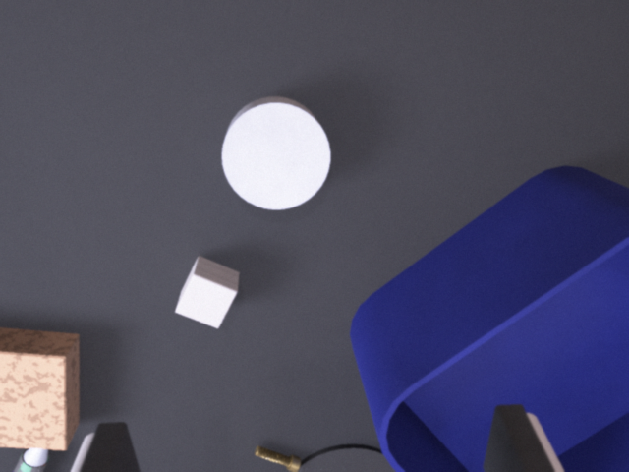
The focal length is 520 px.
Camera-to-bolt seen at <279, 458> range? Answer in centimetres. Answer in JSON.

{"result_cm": 32.6}

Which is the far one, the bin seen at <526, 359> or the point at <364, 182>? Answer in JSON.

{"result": "bin seen at <526, 359>"}

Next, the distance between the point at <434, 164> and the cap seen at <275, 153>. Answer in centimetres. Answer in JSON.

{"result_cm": 8.7}

